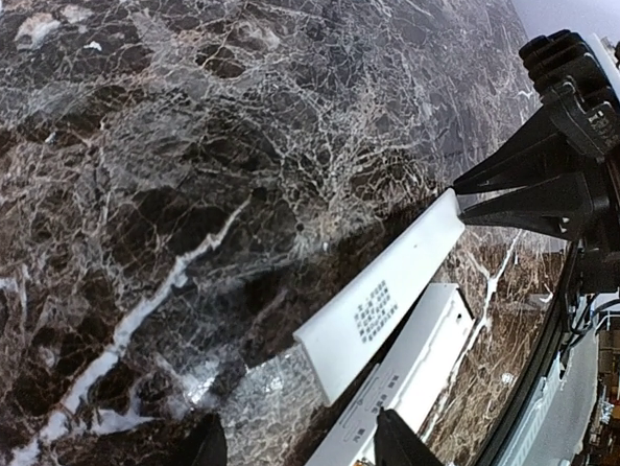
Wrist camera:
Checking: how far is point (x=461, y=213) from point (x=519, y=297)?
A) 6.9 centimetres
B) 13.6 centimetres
B
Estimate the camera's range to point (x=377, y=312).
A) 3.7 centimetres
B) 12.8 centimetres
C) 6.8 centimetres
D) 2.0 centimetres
B
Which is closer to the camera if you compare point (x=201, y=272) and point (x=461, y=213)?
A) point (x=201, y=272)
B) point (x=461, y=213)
A
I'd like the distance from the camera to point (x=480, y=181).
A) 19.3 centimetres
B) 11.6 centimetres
A
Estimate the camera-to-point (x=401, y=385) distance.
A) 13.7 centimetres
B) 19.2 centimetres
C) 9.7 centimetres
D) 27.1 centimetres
A
